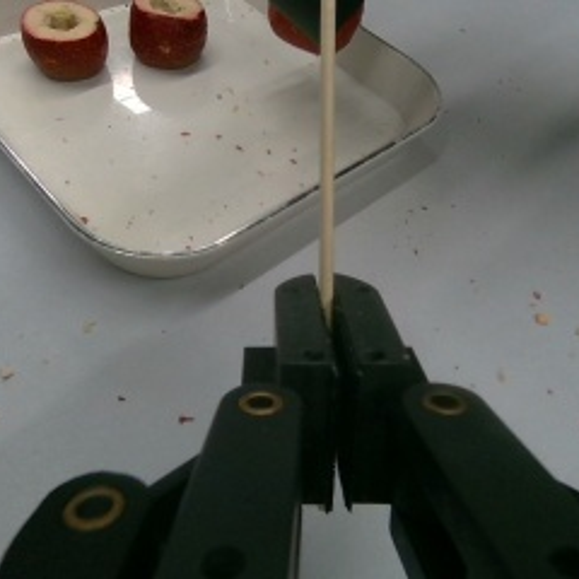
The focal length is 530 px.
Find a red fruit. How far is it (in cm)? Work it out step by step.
Pixel: (63, 30)
Edge pixels: (26, 47), (104, 34)
Span in pixels = √((104 − 26)² + (47 − 34)²) = 79 px
Real span ≈ 2.7 cm
Depth = focal length × real span ÷ span in pixels = 530 × 2.7 ÷ 79 = 18.1 cm
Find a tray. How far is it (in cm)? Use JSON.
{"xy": [167, 158], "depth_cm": 17.8}
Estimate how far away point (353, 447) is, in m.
0.076
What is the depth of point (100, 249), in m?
0.137
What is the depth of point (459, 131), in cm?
21.8
